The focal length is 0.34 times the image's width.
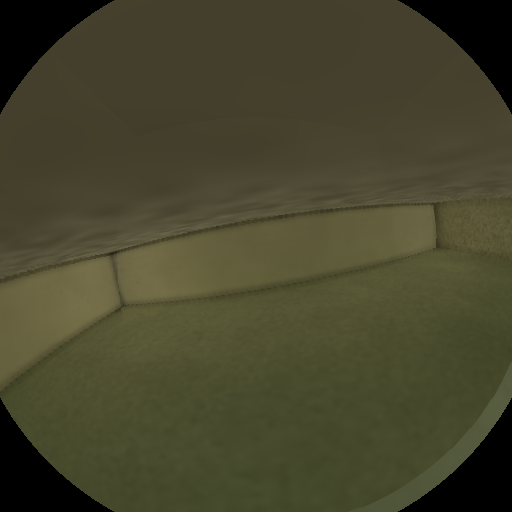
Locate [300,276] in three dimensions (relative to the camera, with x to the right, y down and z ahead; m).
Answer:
(0.252, 0.116, 0.974)

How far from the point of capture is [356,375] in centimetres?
27.4

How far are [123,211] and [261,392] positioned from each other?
0.416 meters

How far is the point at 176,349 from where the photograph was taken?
1.593 ft

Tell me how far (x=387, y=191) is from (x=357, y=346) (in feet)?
1.447

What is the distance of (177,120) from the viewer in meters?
0.066

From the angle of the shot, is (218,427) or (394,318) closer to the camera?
(218,427)

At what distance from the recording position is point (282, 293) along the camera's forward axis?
0.864m

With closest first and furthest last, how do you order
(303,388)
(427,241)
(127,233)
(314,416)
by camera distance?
(314,416) < (303,388) < (127,233) < (427,241)

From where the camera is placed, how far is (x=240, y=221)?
0.917 meters

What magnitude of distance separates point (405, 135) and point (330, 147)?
0.073 metres

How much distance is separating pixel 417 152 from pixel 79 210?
0.380 metres

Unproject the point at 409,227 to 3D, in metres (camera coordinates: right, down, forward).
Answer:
(1.125, -0.209, 0.936)

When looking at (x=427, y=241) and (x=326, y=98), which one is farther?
(x=427, y=241)

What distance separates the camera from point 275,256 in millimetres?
958

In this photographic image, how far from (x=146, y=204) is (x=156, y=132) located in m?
0.163

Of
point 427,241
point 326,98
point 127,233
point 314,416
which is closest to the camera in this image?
point 326,98

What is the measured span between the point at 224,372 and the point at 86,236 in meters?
0.452

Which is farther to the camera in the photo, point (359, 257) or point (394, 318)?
point (359, 257)

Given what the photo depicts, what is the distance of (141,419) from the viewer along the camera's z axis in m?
0.198

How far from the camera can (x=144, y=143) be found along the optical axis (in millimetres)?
75

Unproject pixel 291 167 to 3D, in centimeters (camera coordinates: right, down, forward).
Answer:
(4.0, -10.0, 17.9)

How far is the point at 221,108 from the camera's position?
0.215 feet
